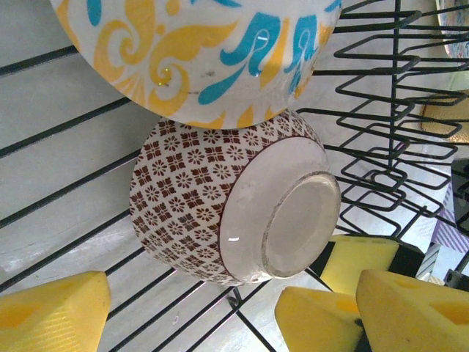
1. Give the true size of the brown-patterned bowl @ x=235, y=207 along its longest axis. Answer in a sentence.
Along its longest axis, the brown-patterned bowl @ x=235, y=207 measures 3.7 inches.
